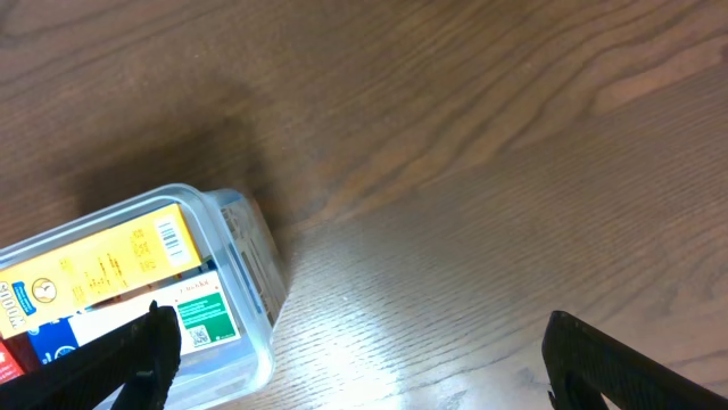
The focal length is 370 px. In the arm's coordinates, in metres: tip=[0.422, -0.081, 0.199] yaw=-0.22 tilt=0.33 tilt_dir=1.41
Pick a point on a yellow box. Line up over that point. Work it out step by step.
Yellow box: pixel (142, 251)
Spot straight below the gripper: (367, 220)
Gap right in the image ≈ -0.133 m
Gap up in the image ≈ -0.007 m
Image right, in the arm's axes = (cos(yaw), sin(yaw)) = (cos(-0.22), sin(-0.22)) = (0.976, -0.218)
Image up, in the arm's axes = (-sin(yaw), cos(yaw)) = (0.218, 0.976)
Move = gap right × image right + gap up × image up = -0.133 × (0.976, -0.218) + (-0.007) × (0.218, 0.976) = (-0.131, 0.022) m
Target = tip + move = (0.422, -0.081) + (-0.131, 0.022) = (0.291, -0.059) m
Length of the move = √((-0.131)² + 0.022²) = 0.133 m
Lined up already (within 0.02 m)? 0.133 ≥ 0.02, so no
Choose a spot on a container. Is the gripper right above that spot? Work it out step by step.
Container: pixel (225, 370)
Spot straight below the gripper: (367, 220)
Gap right in the image ≈ -0.098 m
Gap up in the image ≈ -0.099 m
Image right, in the arm's axes = (cos(yaw), sin(yaw)) = (cos(-0.22), sin(-0.22)) = (0.976, -0.218)
Image up, in the arm's axes = (-sin(yaw), cos(yaw)) = (0.218, 0.976)
Move = gap right × image right + gap up × image up = -0.098 × (0.976, -0.218) + (-0.099) × (0.218, 0.976) = (-0.117, -0.075) m
Target = tip + move = (0.422, -0.081) + (-0.117, -0.075) = (0.305, -0.156) m
Length of the move = √((-0.117)² + (-0.075)²) = 0.139 m
Lined up (within 0.02 m)? 0.139 ≥ 0.02, so no
